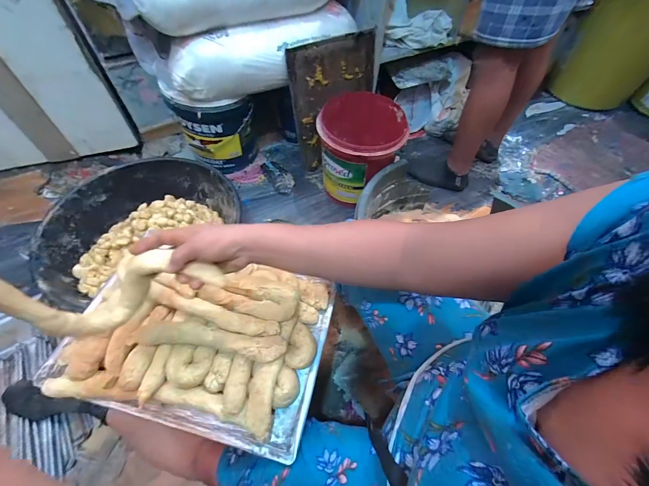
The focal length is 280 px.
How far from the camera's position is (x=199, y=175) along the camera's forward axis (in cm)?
98.7

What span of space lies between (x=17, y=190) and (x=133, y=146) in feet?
1.34

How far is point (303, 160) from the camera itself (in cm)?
115.6

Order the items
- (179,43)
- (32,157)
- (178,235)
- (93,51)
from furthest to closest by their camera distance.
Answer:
(32,157) → (93,51) → (179,43) → (178,235)

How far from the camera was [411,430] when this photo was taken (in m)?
0.32

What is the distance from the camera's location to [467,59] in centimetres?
109.5

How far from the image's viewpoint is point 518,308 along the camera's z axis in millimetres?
260

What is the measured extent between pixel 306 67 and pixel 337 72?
11.7cm

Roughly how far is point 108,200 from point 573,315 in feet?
3.90

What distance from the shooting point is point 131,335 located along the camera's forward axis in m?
0.45

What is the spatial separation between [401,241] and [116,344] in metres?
0.47

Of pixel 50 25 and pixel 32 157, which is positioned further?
pixel 32 157

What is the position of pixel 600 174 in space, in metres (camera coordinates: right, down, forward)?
(1.132, -0.283, 1.139)

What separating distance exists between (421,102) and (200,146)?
0.92 m

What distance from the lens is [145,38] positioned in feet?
2.62

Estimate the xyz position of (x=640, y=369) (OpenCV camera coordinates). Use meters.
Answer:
(0.181, 0.072, 0.159)

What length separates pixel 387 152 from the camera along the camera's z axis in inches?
32.17

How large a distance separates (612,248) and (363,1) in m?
1.11

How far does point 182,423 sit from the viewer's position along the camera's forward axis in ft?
1.45

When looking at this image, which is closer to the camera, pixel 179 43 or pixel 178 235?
pixel 178 235

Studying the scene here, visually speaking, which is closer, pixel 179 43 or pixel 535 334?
pixel 535 334

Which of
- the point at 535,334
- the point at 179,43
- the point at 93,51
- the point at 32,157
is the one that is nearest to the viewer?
the point at 535,334

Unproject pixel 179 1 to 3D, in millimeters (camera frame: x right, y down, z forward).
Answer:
(-340, -569, 653)
